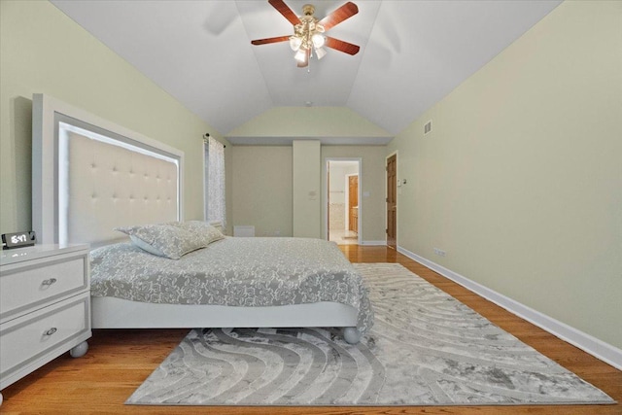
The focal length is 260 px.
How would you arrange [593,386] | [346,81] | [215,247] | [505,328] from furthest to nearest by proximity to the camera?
[346,81] → [215,247] → [505,328] → [593,386]

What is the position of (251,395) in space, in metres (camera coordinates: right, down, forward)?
(-0.29, 0.91, 1.24)

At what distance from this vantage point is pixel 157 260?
1.76m

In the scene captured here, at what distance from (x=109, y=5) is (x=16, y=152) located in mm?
1226

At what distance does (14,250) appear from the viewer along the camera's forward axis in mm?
1285

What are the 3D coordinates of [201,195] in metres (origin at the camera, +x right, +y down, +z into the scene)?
(-1.67, -0.18, 3.91)

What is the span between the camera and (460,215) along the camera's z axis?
9.79 ft

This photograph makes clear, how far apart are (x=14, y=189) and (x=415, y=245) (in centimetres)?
450

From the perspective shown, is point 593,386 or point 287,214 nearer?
point 593,386

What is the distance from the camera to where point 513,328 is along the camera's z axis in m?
1.89

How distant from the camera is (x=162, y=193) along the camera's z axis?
8.94 feet

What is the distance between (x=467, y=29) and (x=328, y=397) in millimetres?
3038

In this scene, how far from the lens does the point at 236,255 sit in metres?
2.01

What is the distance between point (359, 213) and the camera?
19.8 feet

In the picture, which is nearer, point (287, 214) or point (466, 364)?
point (466, 364)

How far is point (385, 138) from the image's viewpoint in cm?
534

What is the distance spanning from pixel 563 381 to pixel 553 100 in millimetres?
1796

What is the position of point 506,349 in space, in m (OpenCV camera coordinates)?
(1.23, 0.89, 1.62)

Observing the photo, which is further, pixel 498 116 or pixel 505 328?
pixel 498 116

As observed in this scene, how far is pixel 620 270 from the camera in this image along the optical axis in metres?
1.46

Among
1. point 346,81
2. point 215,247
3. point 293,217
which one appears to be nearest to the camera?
point 215,247

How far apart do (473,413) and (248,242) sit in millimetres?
2127

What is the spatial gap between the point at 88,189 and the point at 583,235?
133 inches
